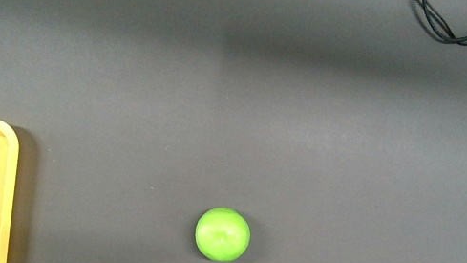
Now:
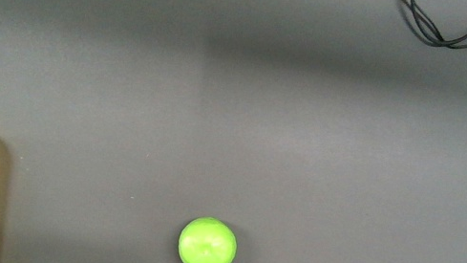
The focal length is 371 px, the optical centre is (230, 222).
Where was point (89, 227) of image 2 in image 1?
[111, 215]
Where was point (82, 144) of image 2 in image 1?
[105, 137]
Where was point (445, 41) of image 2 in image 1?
[456, 38]
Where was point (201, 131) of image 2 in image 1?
[217, 125]
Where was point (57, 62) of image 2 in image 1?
[83, 60]
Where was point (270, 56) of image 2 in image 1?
[285, 54]
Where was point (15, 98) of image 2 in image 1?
[44, 93]
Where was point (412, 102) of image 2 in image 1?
[422, 98]
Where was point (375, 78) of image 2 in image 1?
[386, 75]
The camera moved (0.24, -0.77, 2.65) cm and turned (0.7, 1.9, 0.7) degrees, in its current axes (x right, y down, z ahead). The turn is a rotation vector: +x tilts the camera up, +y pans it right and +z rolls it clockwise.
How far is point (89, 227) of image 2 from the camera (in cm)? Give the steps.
In image 1: (111, 215)
Lens distortion: small
Corrected for the turn = (111, 215) rotated by (-0.7, -1.9, -0.7) degrees = (97, 221)
Disparity in x = 97 - 89 = 8 px, too small to triangulate
Depth ≈ 53.6 cm
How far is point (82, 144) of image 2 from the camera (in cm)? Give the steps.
In image 1: (105, 137)
Lens distortion: small
Corrected for the turn = (105, 137) rotated by (-0.7, -1.9, -0.7) degrees = (90, 142)
Disparity in x = 90 - 82 = 8 px, too small to triangulate
Depth ≈ 51.8 cm
